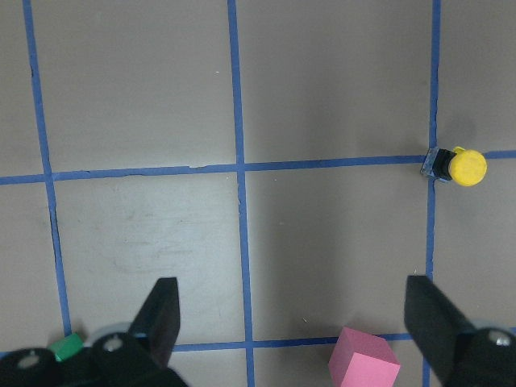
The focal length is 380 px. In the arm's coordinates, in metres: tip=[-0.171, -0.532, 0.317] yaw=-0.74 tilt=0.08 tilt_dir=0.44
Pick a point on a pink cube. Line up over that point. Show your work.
Pink cube: pixel (363, 362)
Going straight down, the gripper lands at: (271, 190)
Offset right in the image ≈ 0.104 m
Offset up in the image ≈ -0.200 m
Image right, in the arm's axes = (cos(yaw), sin(yaw)) = (cos(-0.74), sin(-0.74)) = (0.738, -0.674)
Image up, in the arm's axes = (-sin(yaw), cos(yaw)) = (0.674, 0.738)
Move = offset right * image right + offset up * image up = 0.104 * (0.738, -0.674) + (-0.200) * (0.674, 0.738) = (-0.058, -0.218) m
Goal = tip + move = (-0.171, -0.532) + (-0.058, -0.218) = (-0.229, -0.750) m
Length of the move = sqrt((-0.058)^2 + (-0.218)^2) = 0.226 m
Lined up before the move (within 0.02 m)? 0.226 >= 0.02, so no
